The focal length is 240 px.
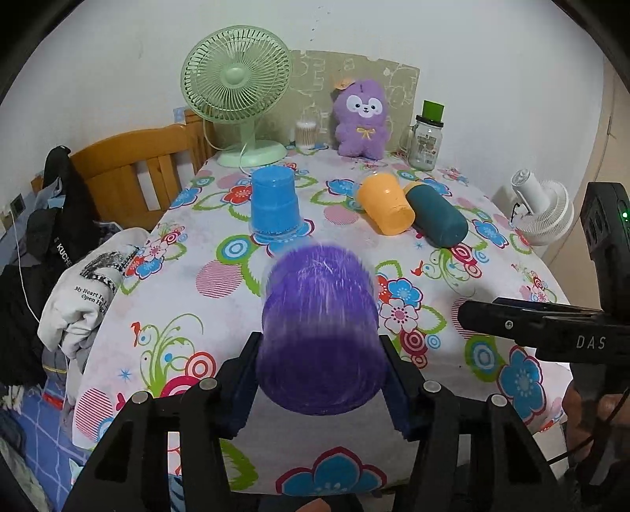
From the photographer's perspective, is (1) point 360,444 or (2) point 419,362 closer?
(1) point 360,444

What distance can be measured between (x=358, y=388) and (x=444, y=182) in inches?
22.80

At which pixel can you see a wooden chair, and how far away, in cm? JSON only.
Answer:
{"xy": [129, 169], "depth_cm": 54.9}

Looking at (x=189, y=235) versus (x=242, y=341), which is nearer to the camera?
(x=242, y=341)

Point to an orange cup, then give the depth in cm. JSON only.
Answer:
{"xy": [388, 205], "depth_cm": 29.6}

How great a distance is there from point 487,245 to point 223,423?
16.82 inches

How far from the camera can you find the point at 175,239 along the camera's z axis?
0.990 ft

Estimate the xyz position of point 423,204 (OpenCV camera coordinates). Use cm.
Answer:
(15.3, -10.2, 31.6)

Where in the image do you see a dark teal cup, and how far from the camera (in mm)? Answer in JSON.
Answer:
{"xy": [437, 216], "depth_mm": 297}

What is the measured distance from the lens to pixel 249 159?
1.596 feet

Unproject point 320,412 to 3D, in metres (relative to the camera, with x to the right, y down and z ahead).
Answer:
(0.001, 0.059, 0.092)

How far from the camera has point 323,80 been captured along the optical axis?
0.483m

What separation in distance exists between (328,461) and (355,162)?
568mm

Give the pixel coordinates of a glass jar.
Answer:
[427, 137]

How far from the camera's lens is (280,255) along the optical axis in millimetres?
289

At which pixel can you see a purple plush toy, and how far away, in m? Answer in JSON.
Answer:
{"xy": [364, 118], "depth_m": 0.487}

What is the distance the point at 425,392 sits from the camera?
70 millimetres

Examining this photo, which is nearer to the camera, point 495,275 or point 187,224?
point 495,275

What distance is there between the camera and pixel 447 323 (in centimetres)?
22.9

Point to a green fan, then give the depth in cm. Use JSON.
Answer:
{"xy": [236, 90], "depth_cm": 33.1}

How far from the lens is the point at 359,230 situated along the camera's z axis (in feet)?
1.087

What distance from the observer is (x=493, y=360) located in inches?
7.65

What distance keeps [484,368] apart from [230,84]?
56.1 centimetres
